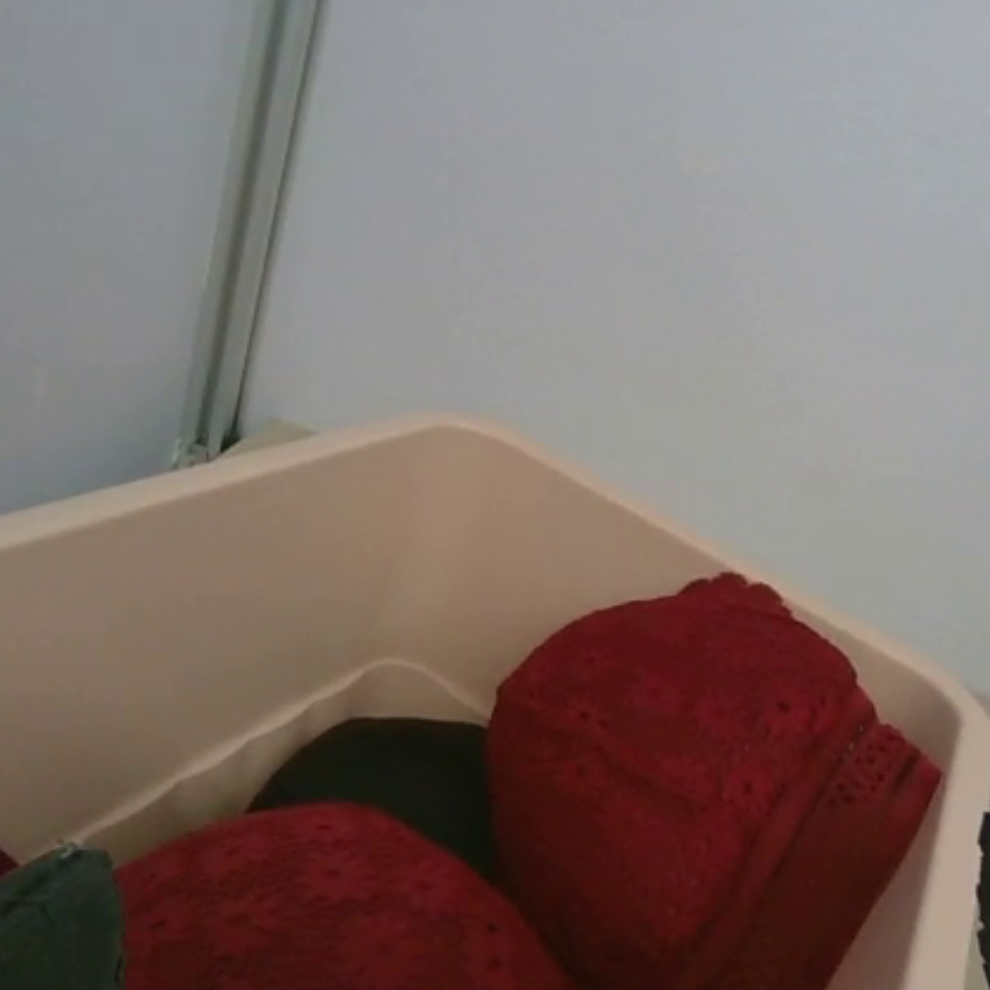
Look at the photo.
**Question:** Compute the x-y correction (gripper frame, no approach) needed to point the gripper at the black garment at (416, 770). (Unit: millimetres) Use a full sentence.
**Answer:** In the end effector's frame, pointing the fingers straight at the black garment at (416, 770) calls for a shift of 38 mm left and 117 mm down.

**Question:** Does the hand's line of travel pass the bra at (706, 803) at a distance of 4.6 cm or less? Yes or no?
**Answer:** No.

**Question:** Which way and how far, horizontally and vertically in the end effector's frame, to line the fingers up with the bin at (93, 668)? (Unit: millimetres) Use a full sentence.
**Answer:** The sideways and vertical offset from the gripper's axis to the bin at (93, 668) is 111 mm left and 53 mm down.

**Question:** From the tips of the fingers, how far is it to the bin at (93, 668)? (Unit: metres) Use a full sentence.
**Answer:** The gap between the jaw tips and the bin at (93, 668) is about 0.175 m.

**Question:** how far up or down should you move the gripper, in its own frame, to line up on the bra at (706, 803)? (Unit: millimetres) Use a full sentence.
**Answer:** The up/down move of the end effector in its own frame that lines it up with the bra at (706, 803) is 86 mm down.

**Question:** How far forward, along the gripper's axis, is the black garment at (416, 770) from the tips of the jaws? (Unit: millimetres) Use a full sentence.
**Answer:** The axial distance from the jaws to the black garment at (416, 770) is 167 mm.

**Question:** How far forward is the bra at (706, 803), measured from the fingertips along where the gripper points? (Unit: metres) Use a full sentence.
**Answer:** Measured along the approach axis, the fingertips are short of the bra at (706, 803) by 0.115 m.

